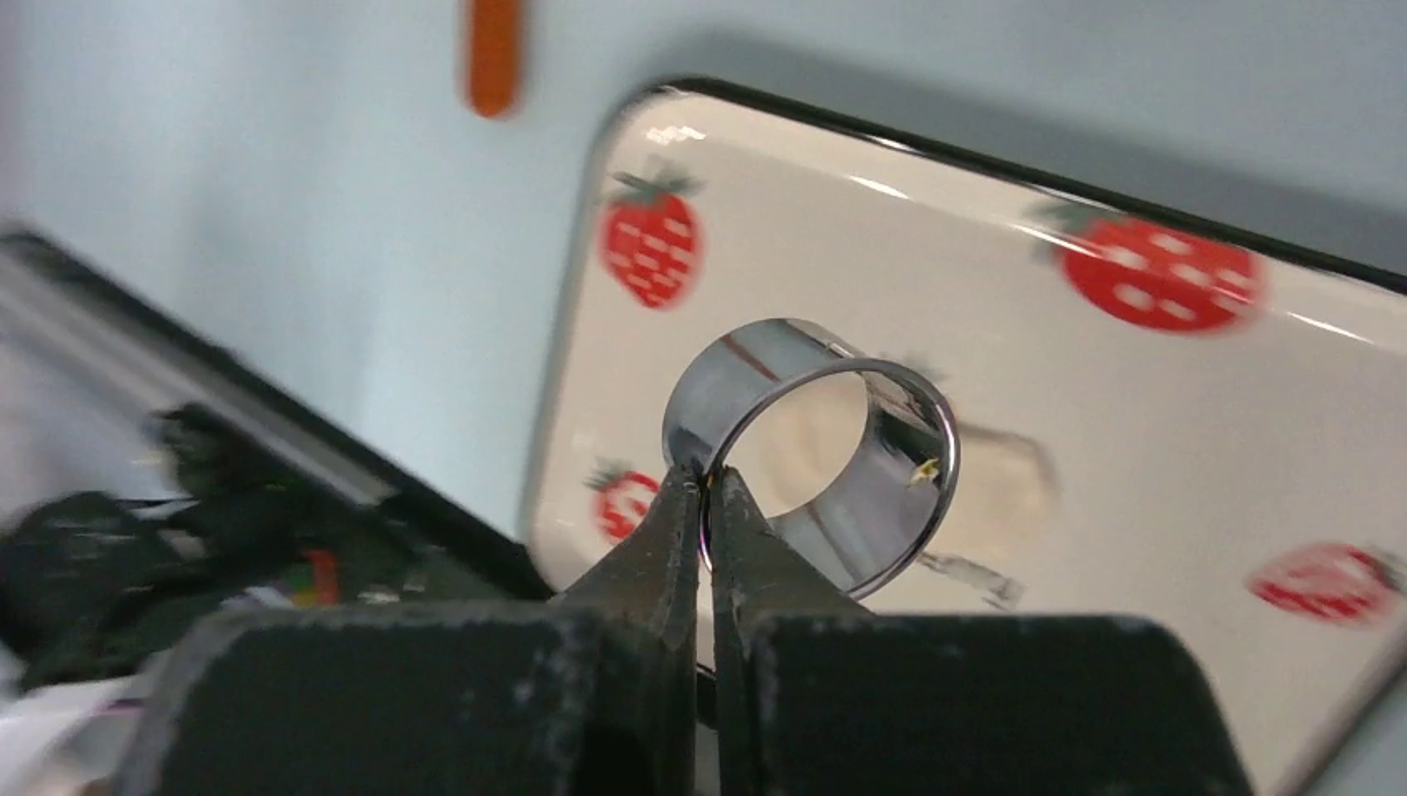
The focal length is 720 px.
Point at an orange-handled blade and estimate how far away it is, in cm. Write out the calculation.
Position in the image: (500, 67)
Endpoints: (467, 58), (520, 58)
Apparent span = 520 - 467 = 53 px
True span: about 2.3 cm
Depth = focal length * true span / apparent span = 720 * 2.3 / 53 = 31.2 cm
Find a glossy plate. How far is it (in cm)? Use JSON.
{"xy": [1170, 372], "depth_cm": 26.3}
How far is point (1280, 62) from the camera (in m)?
0.229
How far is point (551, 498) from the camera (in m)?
0.373
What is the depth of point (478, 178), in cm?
34.5
